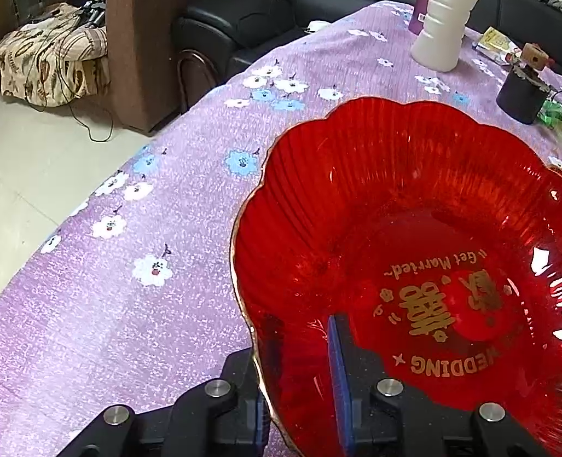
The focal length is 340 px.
Between the spot at (316,165) and the spot at (549,221), how far is it (cm)? A rough figure will do. Answer in a sentence.
Answer: The real-world distance between the spot at (549,221) and the spot at (316,165) is approximately 15 cm.
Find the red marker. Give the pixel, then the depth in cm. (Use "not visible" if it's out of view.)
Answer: not visible
What distance is the spot at (480,31) from the camera at (cm)? A rough figure will do. Answer in a sentence.
Answer: The camera sees the spot at (480,31) at a depth of 104 cm.
Is the red scalloped plate seen at (428,270) more in the foreground than the spot at (348,63)? (Use "not visible" if it's out of view.)
Answer: Yes
